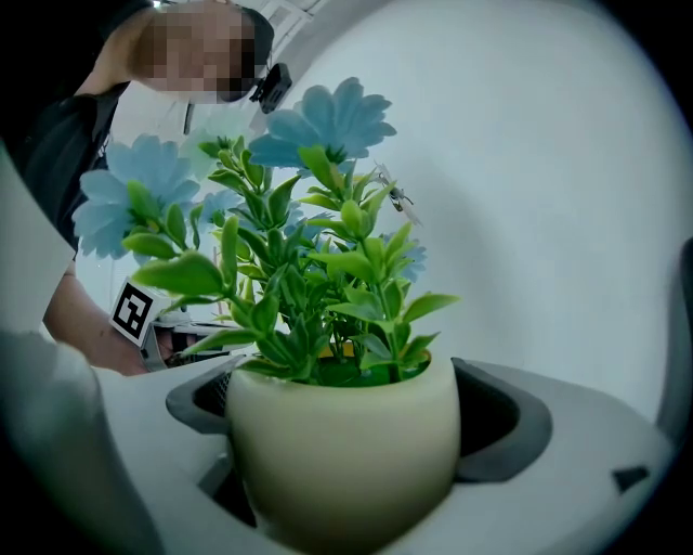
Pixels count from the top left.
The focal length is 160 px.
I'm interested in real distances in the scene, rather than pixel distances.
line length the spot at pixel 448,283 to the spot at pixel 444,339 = 104 mm
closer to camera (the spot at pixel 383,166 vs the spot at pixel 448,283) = the spot at pixel 448,283
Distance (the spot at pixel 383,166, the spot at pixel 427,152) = 103 mm
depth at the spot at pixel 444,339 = 264 mm
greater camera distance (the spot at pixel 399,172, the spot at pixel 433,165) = the spot at pixel 399,172
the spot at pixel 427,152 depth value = 271 mm
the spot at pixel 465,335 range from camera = 239 mm
